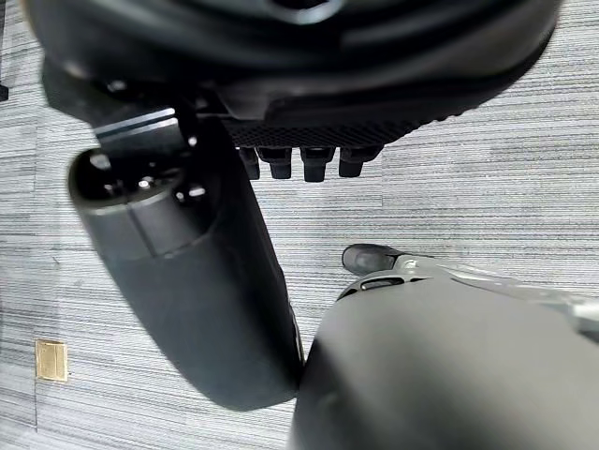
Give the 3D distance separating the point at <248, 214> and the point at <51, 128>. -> around 1.068m
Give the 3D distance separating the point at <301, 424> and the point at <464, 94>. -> around 0.099m
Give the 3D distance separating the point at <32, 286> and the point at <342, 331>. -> around 1.056m
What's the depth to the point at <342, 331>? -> around 0.124m
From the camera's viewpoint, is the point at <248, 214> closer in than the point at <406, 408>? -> yes
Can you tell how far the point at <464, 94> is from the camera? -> around 0.061m
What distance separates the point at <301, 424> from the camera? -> around 0.087m
